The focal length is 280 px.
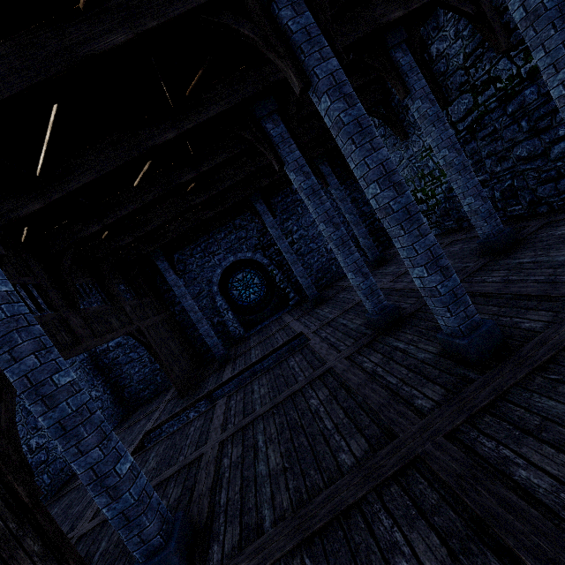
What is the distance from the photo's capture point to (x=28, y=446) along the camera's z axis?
858 centimetres

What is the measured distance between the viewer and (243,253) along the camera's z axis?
47.3ft

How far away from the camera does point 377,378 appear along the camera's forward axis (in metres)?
4.62

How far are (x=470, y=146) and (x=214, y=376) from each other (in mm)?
11451

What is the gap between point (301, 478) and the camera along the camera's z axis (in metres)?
3.55

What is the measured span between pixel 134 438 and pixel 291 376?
635 cm

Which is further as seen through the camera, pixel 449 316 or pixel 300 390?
pixel 300 390

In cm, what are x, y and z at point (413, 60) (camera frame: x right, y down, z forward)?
(286, -484, 616)

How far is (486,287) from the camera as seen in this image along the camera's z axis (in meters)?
5.28

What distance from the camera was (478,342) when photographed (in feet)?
11.7

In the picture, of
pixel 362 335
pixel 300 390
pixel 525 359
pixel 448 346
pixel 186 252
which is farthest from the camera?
pixel 186 252

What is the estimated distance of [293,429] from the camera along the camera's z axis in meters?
4.62

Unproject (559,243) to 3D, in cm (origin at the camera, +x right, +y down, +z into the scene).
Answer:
(524, -74, 535)

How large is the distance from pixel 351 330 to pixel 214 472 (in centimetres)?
428

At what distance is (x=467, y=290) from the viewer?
5.61 m

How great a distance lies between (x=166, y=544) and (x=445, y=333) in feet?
14.2

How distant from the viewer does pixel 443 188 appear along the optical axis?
10.3m

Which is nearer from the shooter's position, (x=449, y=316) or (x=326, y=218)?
(x=449, y=316)

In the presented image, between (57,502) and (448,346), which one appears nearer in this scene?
(448,346)

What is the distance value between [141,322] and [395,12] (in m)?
10.9

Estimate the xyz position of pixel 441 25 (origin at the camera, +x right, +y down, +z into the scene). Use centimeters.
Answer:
(418, -675, 741)

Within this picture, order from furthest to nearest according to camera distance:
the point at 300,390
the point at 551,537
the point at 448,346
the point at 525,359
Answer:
the point at 300,390
the point at 448,346
the point at 525,359
the point at 551,537

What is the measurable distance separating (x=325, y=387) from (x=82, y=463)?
3.73 meters
